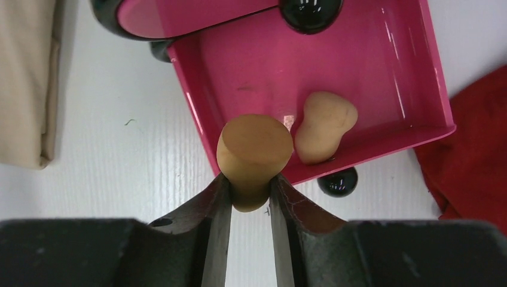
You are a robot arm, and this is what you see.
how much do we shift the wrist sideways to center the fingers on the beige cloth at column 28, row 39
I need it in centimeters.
I'd say 16.9 cm left.

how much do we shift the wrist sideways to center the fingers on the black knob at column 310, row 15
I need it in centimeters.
I'd say 2.8 cm right.

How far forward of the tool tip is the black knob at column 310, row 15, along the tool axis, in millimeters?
The black knob at column 310, row 15: 39 mm.

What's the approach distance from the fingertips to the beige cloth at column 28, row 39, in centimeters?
Something like 10.5 cm.

